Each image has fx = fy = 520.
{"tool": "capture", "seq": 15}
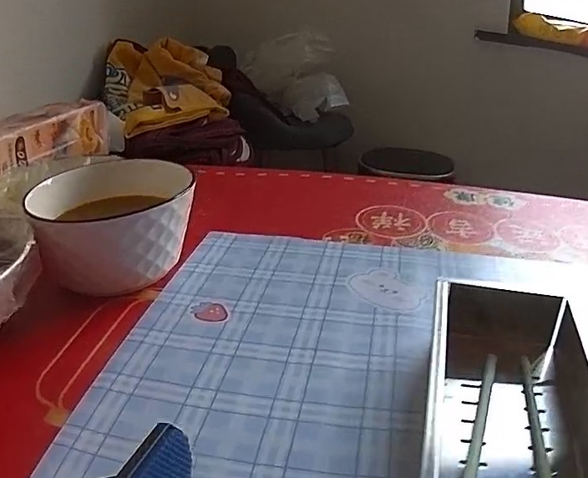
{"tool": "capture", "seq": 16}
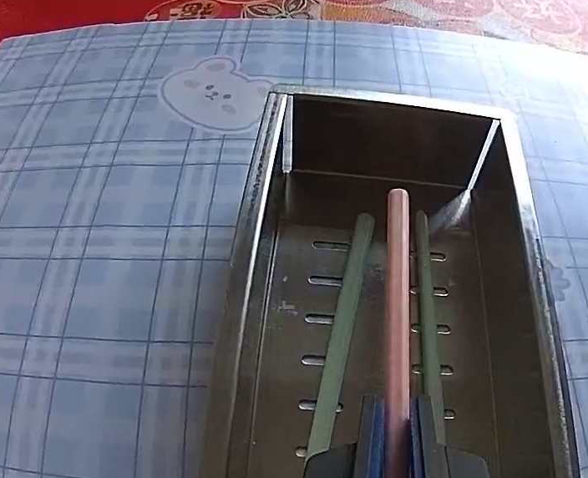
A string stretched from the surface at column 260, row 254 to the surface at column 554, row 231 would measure 13.0 cm.
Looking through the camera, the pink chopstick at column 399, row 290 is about 13.6 cm away.
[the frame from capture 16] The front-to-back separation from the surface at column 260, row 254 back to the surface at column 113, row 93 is 9.5 cm.
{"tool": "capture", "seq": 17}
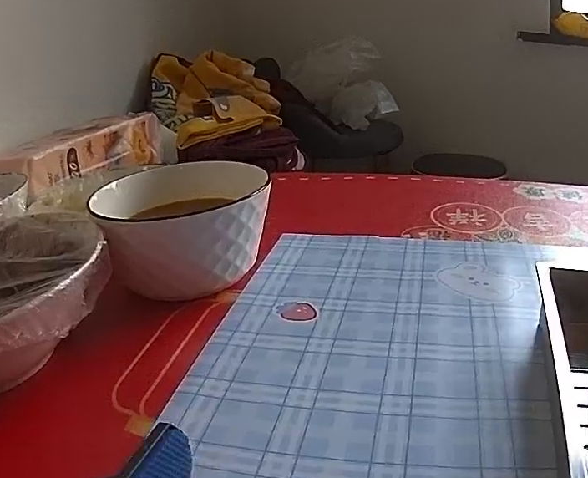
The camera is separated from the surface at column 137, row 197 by 44.2 cm.
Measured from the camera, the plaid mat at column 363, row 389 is 26.7 cm away.
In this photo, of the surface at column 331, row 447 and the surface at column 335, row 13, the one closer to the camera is the surface at column 331, row 447.
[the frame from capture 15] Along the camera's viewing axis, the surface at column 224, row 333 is 34.3 cm out.
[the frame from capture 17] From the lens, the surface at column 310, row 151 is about 104.6 cm away.
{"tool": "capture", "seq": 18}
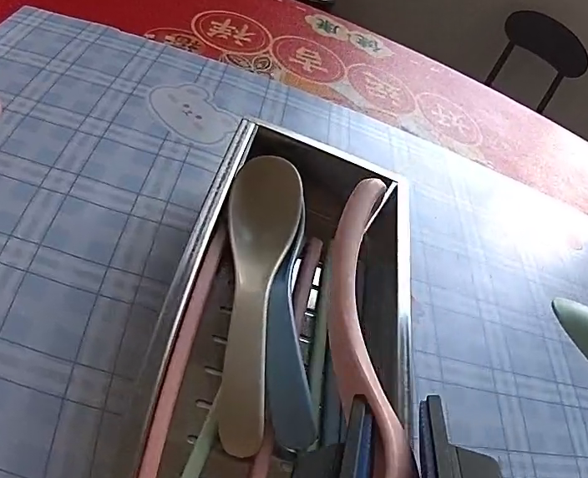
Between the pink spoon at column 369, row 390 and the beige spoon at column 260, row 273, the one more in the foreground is the pink spoon.
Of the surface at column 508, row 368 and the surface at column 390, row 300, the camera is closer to the surface at column 390, row 300.
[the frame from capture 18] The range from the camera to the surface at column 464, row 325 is 27.5 cm.
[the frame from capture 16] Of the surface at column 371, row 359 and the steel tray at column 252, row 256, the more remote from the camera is the surface at column 371, row 359.
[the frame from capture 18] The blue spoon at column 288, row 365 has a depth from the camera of 19.3 cm.
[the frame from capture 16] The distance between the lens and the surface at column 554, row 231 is 20.3 cm.
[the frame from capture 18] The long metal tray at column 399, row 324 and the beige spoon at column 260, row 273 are 6.3 cm apart.
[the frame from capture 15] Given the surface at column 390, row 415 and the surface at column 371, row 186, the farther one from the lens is the surface at column 371, row 186.
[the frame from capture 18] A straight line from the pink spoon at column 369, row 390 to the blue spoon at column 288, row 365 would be 7.6 cm long.
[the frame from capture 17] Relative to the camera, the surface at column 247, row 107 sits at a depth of 91.0 cm.
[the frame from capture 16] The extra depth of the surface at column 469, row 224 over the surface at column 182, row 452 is 5.0 cm.
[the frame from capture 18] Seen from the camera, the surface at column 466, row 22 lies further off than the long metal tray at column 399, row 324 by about 97.6 cm.
